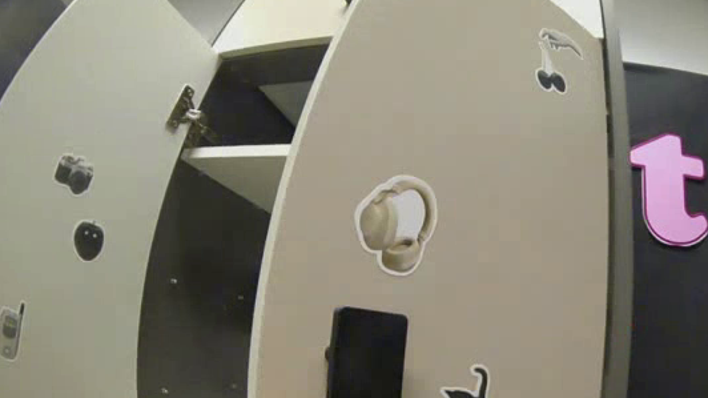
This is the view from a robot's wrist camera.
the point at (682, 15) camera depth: 51 inches
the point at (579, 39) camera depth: 13 inches
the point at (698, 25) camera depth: 49 inches
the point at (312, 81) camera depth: 24 inches
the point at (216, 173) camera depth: 23 inches
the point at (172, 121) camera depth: 19 inches
